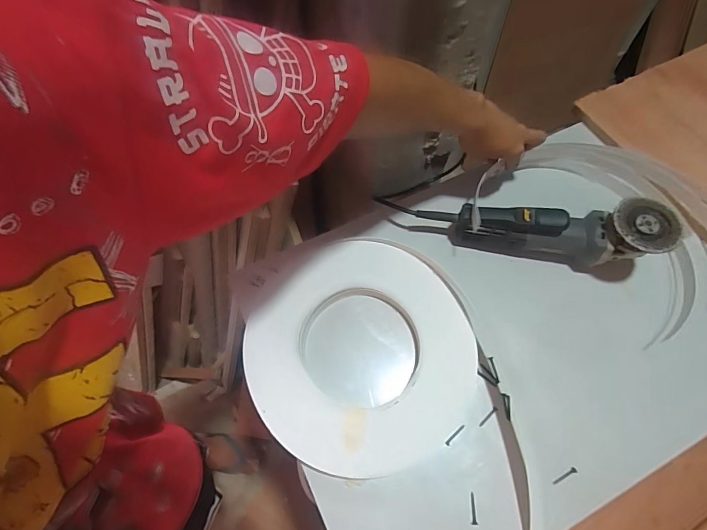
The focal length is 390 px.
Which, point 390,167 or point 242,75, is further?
point 390,167

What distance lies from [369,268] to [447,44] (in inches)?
12.43

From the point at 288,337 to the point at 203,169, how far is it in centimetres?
33.3

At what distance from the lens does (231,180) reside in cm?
26.6

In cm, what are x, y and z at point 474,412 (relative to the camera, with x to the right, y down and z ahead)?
(16.2, 19.6, 51.5)

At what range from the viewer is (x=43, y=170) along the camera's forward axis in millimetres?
170

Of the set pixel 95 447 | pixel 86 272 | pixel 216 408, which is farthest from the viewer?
pixel 216 408

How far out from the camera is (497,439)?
50.5 cm

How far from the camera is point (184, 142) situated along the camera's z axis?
225mm

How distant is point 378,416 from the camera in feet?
1.605

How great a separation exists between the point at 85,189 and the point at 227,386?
1230 millimetres

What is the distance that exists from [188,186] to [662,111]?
2.804ft

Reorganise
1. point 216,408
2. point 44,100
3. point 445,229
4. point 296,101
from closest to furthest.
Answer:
point 44,100 < point 296,101 < point 445,229 < point 216,408

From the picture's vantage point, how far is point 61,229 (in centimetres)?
19.3

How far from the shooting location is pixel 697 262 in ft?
1.959

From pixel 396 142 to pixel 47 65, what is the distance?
19.20 inches

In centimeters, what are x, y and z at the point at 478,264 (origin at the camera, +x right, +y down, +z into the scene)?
(19.8, 0.0, 61.1)

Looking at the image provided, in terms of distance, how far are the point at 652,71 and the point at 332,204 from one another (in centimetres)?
66.4

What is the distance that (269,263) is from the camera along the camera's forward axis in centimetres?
61.0

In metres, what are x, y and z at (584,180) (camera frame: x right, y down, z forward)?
(0.403, -0.148, 0.675)

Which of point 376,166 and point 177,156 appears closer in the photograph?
point 177,156

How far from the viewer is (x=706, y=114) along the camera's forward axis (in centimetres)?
71.9
